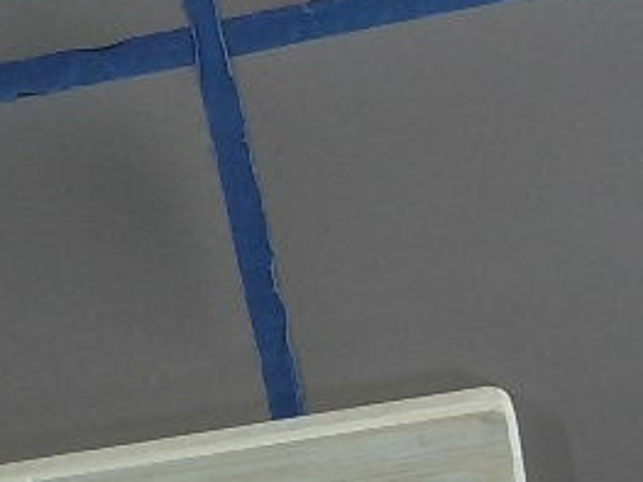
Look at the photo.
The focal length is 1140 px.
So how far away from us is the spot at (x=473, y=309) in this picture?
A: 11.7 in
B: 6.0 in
A
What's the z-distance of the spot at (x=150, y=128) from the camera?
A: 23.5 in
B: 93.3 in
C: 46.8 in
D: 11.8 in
D
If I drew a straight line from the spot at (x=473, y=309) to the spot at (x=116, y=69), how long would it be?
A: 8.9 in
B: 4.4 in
B
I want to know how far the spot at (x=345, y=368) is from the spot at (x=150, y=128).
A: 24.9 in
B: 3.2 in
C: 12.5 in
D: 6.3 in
B
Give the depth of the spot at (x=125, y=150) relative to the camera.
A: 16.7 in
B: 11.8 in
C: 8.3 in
B
